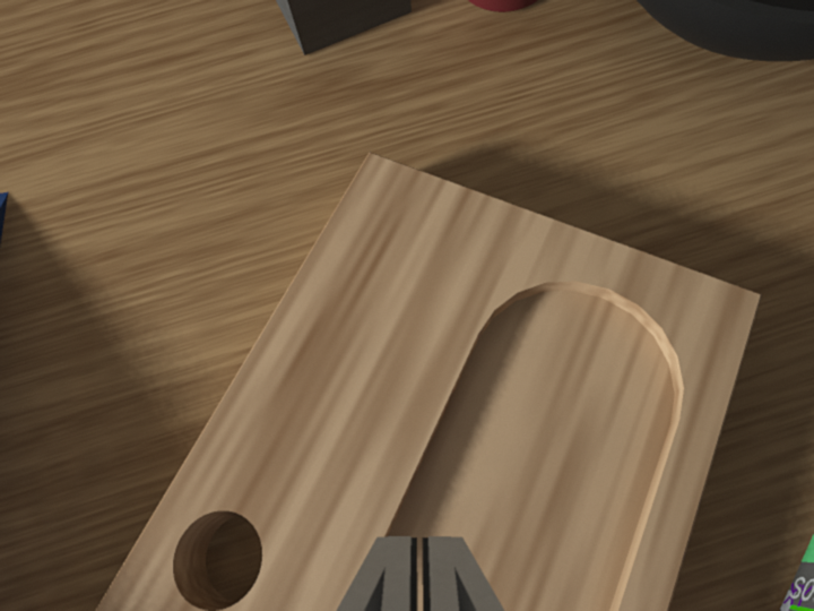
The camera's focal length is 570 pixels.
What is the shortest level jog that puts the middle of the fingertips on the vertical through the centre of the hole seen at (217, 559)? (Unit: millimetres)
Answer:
43 millimetres.
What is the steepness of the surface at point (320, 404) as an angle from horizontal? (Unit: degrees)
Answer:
0 degrees.
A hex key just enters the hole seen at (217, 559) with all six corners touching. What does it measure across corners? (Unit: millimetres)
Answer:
19 millimetres.
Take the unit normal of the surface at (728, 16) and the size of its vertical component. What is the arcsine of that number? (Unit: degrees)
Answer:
9 degrees.
